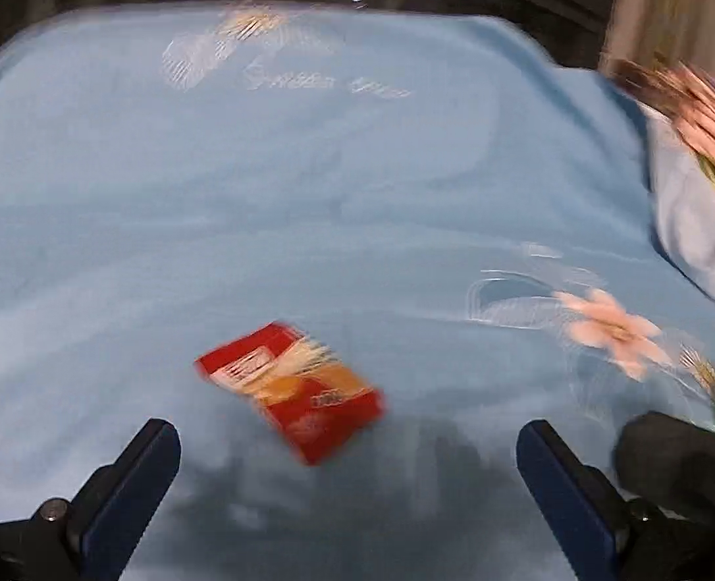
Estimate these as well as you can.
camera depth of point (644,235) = 0.457 meters.
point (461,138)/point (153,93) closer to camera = Point (153,93).
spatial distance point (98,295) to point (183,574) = 0.178 meters.
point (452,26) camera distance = 0.411 meters.
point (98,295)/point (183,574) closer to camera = Point (183,574).
